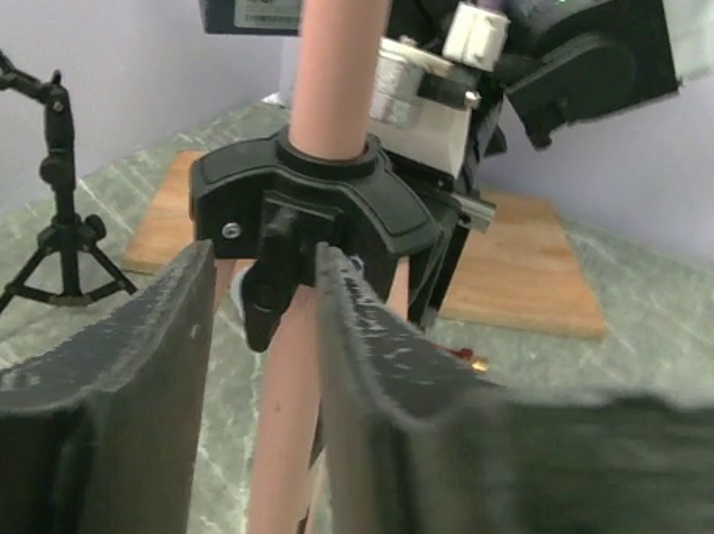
Question: So, are my fingers currently right of the hub located at x=319, y=189?
1) No 2) Yes
Answer: 1) No

Question: With the black knob located at x=264, y=283 as the fixed target, is the hub located at x=319, y=189 moved down or up in the image?
1) down 2) up
Answer: 1) down

